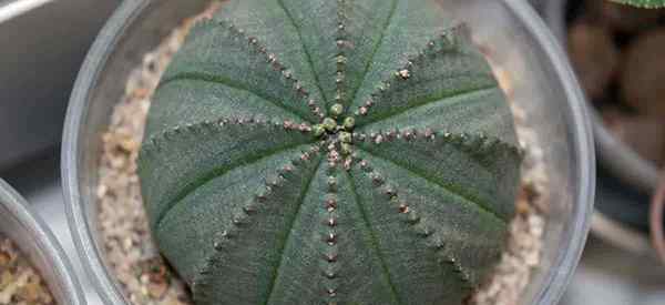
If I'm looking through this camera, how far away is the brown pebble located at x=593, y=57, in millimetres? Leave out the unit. 261
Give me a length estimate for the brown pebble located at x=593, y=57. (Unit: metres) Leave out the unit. 0.015
